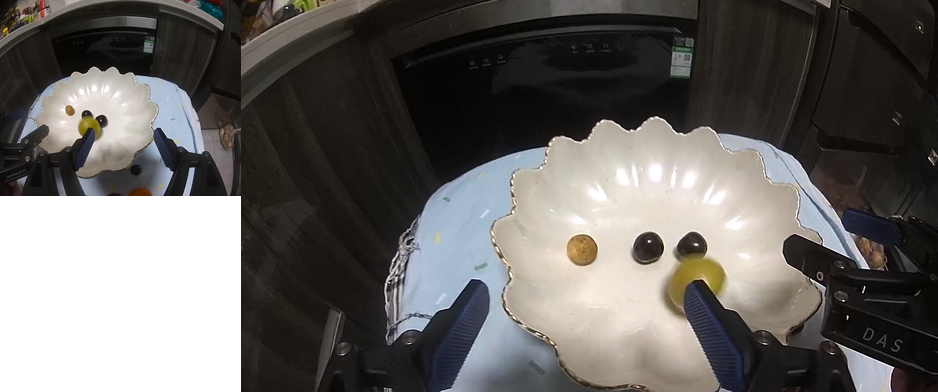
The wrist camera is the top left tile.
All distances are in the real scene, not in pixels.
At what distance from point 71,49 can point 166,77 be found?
1.866 ft

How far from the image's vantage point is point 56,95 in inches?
9.58

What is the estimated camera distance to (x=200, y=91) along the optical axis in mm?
463

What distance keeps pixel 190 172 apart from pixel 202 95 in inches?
19.50

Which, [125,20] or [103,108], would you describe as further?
[125,20]

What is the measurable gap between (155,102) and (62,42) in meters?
0.580

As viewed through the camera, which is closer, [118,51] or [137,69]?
[118,51]

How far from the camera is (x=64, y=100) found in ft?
0.846

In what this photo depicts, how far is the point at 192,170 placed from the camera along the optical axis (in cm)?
13.0

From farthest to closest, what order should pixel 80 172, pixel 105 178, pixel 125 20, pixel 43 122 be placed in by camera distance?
pixel 125 20 > pixel 43 122 > pixel 105 178 > pixel 80 172

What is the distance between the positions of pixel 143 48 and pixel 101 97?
1.020 feet

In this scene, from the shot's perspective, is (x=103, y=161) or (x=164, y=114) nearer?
(x=103, y=161)

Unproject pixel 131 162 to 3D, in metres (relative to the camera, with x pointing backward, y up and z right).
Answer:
(-0.121, -0.093, 0.016)

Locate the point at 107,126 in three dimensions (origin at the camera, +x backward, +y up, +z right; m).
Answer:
(-0.226, -0.068, -0.032)

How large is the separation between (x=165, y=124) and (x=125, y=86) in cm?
14.9

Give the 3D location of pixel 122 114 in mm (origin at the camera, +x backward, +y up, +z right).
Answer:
(-248, -43, 6)

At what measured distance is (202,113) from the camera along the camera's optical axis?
48.3cm

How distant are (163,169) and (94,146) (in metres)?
0.159

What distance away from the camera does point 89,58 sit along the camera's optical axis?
50.3 cm

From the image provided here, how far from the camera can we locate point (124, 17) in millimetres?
318

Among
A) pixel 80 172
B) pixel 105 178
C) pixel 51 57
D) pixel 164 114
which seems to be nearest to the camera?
pixel 80 172

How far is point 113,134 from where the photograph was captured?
0.212 metres

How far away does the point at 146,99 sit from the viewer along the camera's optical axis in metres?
0.216
